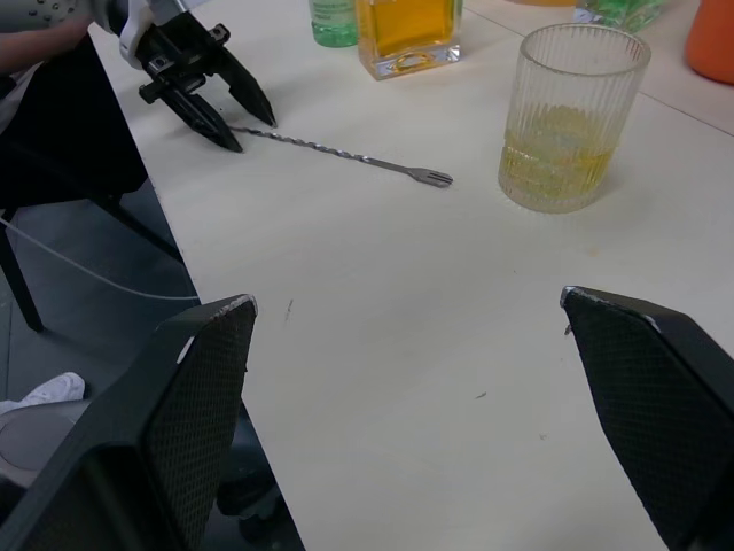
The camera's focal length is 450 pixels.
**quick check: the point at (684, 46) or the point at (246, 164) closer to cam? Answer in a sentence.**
The point at (684, 46) and the point at (246, 164) differ in depth, and the closer of them is the point at (246, 164).

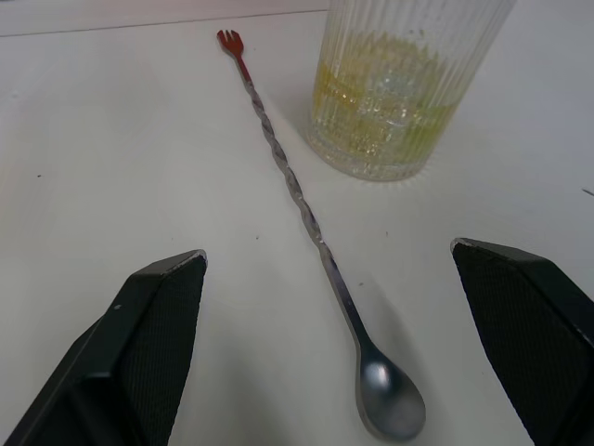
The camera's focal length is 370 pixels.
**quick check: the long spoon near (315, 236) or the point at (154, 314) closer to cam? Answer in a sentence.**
The long spoon near (315, 236) and the point at (154, 314) differ in depth, and the closer of them is the point at (154, 314).

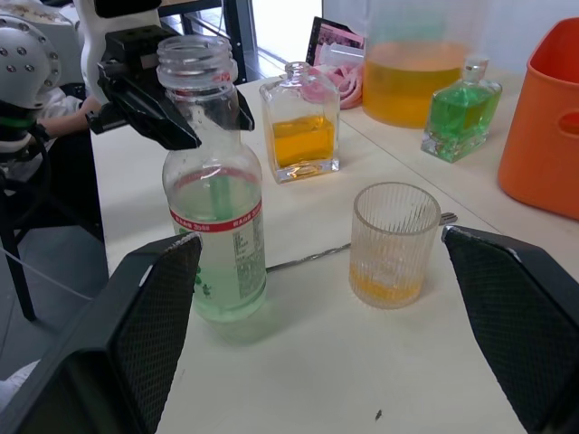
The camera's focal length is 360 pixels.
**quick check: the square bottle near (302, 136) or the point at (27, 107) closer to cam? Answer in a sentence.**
The square bottle near (302, 136) and the point at (27, 107) differ in depth, and the closer of them is the point at (27, 107).

